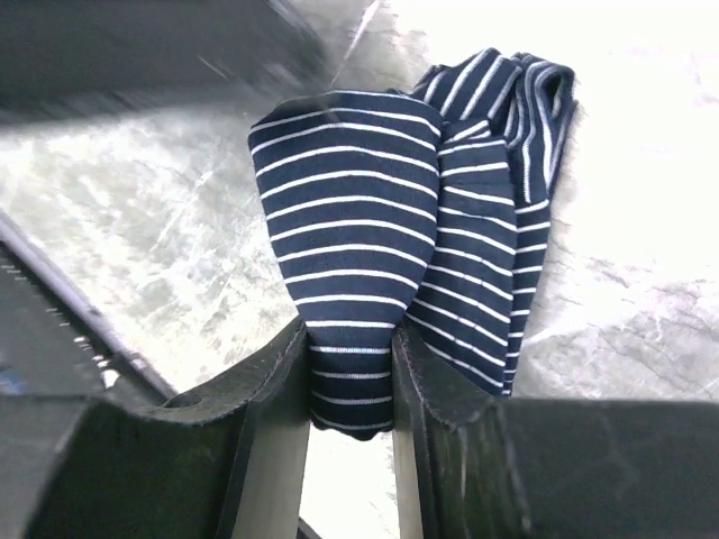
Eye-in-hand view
Q: Range to pixel column 132, row 281? Roughly is fine.
A: 8 inches
Q: Please tell me the depth of pixel column 110, row 264 as seen from the camera. Roughly is fine.
A: 9 inches
Q: Which lies at a shorter distance from the camera: pixel column 227, row 199 or pixel column 394, row 332?
A: Pixel column 394, row 332
Q: Which of pixel column 625, row 261 and pixel column 164, row 219 is at the front, depth-wise?
A: Pixel column 625, row 261
Q: Compute the depth of pixel column 520, row 111 in camera coordinates. Roughly is fine.
A: 5 inches
